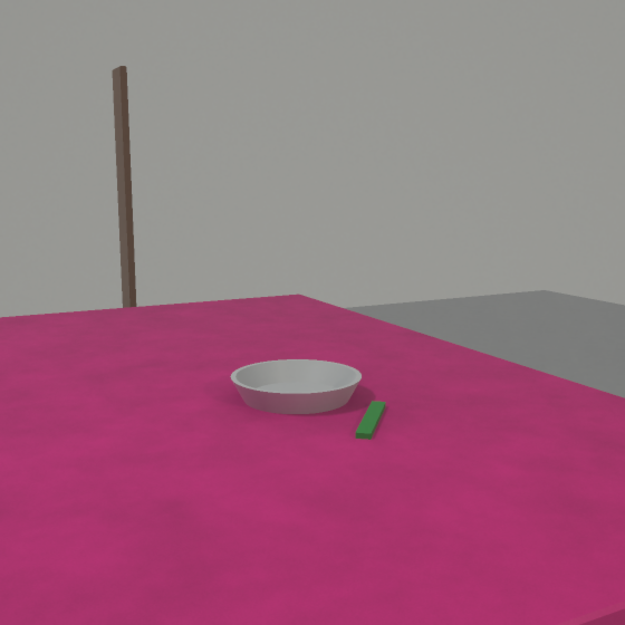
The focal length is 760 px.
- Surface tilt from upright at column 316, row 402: 28 degrees
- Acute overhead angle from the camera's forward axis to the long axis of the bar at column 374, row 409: 13 degrees
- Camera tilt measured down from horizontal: 10 degrees
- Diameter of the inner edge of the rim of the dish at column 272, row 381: 9.8 centimetres
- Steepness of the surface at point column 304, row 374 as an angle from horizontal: 62 degrees
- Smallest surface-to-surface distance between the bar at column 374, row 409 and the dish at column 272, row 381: 1.7 centimetres
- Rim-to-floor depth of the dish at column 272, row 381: 1.7 centimetres
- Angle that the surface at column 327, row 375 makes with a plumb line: 28 degrees
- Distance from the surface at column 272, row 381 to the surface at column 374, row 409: 11.2 centimetres
